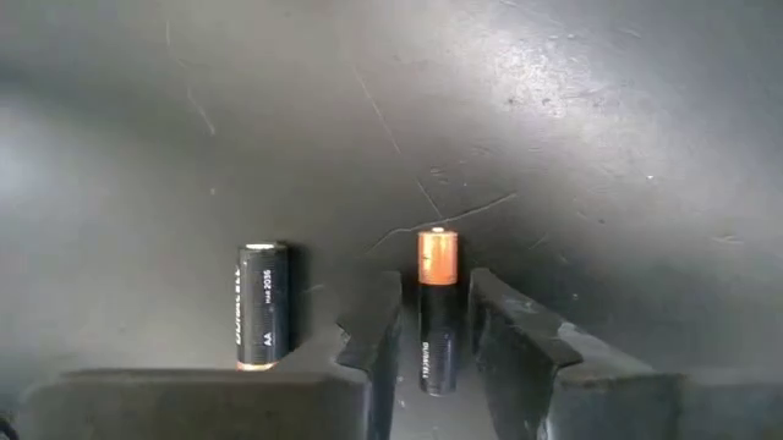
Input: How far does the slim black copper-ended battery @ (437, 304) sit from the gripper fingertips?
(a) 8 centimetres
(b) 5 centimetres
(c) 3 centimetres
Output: c
